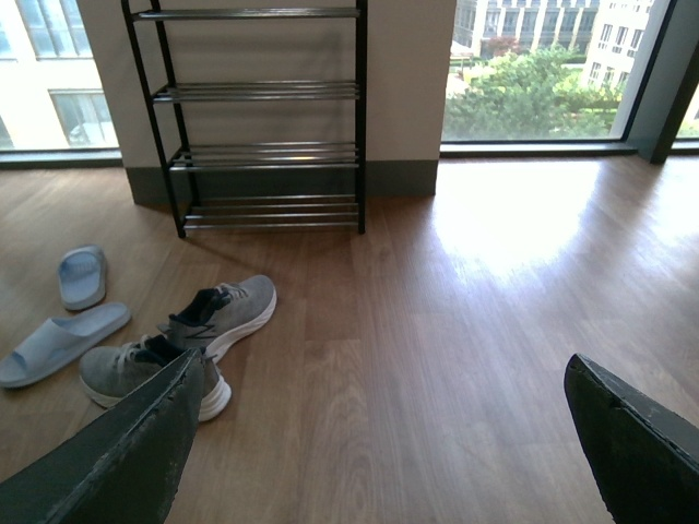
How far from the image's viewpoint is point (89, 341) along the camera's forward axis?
793 millimetres

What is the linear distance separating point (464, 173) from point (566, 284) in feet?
2.06

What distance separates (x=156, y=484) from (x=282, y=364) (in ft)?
2.30

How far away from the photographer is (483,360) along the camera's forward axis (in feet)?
2.53

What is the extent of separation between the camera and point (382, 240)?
1.10 metres

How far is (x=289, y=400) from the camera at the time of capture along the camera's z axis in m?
0.70

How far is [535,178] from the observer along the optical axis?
4.689ft

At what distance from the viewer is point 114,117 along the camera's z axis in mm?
1198

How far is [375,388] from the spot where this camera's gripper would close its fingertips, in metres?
0.65

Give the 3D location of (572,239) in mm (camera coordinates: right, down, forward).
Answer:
(575, -71, 1115)

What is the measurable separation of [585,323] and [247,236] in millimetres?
796

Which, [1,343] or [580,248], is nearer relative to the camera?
[1,343]

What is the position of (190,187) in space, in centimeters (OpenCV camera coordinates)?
(-47.5, -23.9, 129.5)

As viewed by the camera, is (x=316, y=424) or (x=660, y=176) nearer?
(x=316, y=424)

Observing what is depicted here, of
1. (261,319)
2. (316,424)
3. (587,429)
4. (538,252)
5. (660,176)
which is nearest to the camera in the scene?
(587,429)

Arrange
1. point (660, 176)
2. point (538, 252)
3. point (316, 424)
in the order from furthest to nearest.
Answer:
1. point (660, 176)
2. point (538, 252)
3. point (316, 424)

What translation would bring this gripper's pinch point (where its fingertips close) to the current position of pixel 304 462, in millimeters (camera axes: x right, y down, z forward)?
(-73, 255, 515)

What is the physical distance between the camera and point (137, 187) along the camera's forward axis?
4.253 ft

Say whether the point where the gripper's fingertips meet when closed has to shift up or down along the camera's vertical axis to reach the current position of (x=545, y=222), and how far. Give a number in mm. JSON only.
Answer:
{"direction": "up", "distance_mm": 147}

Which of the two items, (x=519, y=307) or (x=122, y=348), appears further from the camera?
(x=519, y=307)

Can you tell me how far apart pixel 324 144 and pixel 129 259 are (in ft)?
1.96

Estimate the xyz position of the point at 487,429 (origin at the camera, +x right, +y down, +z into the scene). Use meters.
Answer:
(0.209, 0.247, 0.657)

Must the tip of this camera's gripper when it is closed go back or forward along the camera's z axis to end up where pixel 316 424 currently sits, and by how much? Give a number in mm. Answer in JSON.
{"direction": "forward", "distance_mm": 566}

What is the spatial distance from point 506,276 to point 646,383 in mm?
337

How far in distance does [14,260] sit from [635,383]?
1.33 meters

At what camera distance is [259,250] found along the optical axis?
1.06 m

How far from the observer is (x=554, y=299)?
91.5 cm
